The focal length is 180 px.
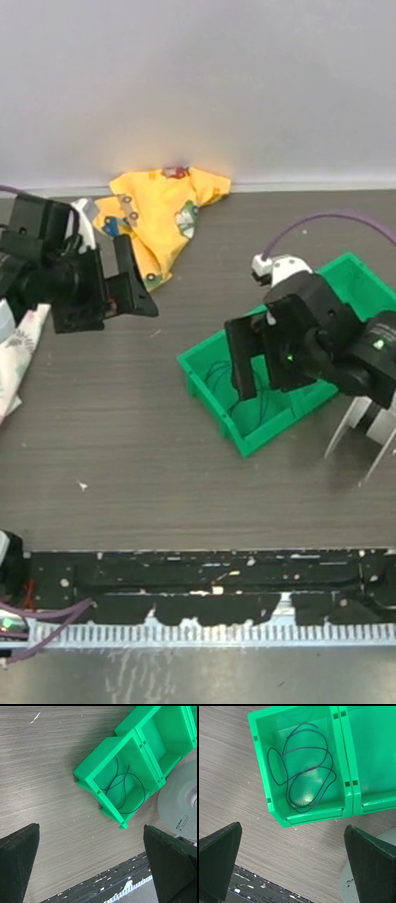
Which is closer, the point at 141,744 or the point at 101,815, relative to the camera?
the point at 141,744

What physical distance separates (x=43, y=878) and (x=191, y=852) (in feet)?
1.19

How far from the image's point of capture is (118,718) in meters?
0.36

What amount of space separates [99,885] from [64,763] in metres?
0.34

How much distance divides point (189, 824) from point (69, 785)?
29.3cm

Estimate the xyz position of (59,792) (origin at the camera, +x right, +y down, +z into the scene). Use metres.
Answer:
(-0.075, -0.022, 0.340)

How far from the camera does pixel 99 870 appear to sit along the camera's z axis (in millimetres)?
462

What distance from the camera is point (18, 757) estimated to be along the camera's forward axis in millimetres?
285

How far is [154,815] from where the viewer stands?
0.51 meters

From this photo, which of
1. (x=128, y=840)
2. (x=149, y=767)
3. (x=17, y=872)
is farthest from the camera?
(x=128, y=840)

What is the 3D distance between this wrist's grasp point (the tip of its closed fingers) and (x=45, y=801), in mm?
205

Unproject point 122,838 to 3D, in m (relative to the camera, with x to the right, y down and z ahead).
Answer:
(0.062, 0.089, 0.470)

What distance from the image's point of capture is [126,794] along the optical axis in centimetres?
42.6

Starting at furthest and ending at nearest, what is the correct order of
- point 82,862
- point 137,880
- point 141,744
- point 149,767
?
point 137,880
point 82,862
point 149,767
point 141,744

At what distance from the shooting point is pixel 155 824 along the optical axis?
1.733 feet

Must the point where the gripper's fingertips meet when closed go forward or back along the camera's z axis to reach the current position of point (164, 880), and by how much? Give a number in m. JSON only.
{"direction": "back", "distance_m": 0.044}

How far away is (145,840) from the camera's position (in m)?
0.14

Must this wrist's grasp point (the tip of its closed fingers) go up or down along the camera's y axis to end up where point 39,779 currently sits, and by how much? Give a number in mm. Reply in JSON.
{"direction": "up", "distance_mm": 63}

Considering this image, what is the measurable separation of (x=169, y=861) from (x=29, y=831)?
92 millimetres

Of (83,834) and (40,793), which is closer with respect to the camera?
(40,793)

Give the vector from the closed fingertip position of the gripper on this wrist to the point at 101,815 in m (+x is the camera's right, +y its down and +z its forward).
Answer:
(0.012, 0.007, 0.262)

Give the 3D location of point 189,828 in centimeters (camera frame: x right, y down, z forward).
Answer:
(21.3, 5.5, 41.8)

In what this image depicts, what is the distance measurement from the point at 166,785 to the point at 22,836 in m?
0.44

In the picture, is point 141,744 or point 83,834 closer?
point 141,744

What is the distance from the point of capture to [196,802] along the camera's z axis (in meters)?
0.43

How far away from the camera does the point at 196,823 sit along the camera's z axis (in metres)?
0.41

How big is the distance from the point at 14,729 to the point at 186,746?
1.147ft
